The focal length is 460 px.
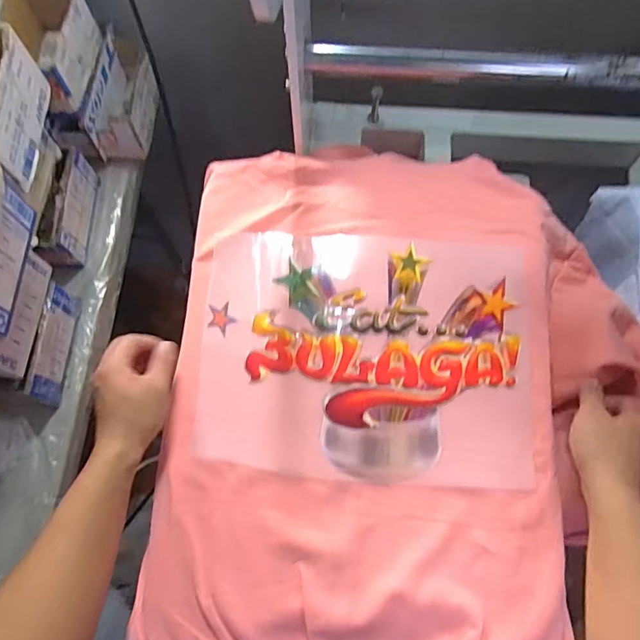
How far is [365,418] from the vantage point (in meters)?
0.476

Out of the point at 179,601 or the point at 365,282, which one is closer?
the point at 179,601

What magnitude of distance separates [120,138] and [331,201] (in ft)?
1.214

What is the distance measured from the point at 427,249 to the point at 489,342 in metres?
0.129

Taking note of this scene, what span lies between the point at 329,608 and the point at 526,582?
19.0cm

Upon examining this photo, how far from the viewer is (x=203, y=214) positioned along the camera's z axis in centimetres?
57.1

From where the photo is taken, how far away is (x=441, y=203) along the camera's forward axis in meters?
0.564

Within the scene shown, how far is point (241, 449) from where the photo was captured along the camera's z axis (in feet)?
1.527

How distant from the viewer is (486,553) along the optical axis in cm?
42.4

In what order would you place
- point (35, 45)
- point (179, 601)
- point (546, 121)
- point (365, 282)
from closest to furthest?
point (179, 601), point (365, 282), point (35, 45), point (546, 121)

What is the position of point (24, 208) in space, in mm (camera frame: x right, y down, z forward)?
(-321, -118, 513)

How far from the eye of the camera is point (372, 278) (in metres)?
0.536

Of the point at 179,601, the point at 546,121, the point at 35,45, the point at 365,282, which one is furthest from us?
the point at 546,121

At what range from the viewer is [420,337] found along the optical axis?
513 millimetres

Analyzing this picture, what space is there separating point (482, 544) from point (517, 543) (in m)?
0.034

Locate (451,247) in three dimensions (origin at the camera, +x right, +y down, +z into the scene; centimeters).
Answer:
(15.2, -8.0, 54.8)

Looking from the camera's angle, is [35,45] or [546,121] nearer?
[35,45]

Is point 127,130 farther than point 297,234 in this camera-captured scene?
Yes

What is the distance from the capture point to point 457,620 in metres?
0.403

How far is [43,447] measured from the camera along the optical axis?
597mm

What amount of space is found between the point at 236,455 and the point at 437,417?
0.215 metres

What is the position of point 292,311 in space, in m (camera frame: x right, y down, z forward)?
(-0.031, -0.007, 0.526)

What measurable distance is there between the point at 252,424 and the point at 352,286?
19.1 cm
